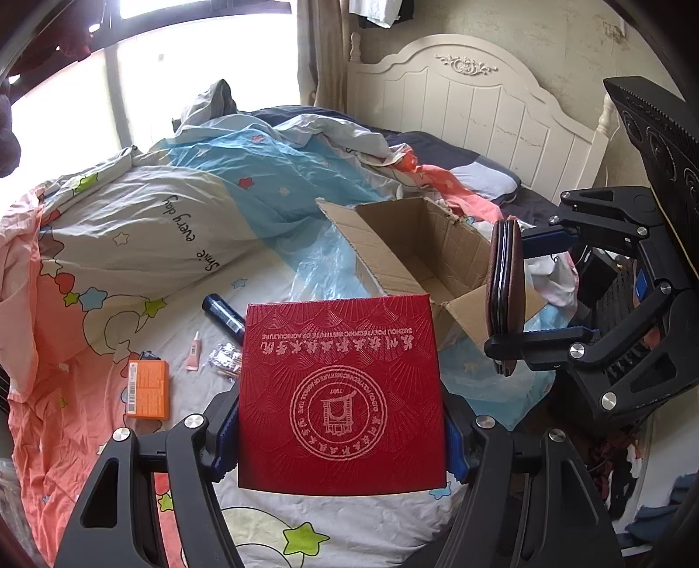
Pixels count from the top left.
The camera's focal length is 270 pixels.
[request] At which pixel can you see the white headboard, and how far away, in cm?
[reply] (x=471, y=109), 94.3 centimetres
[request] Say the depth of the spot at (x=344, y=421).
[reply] 7.7 centimetres
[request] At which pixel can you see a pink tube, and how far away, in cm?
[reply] (x=192, y=350), 42.5 centimetres
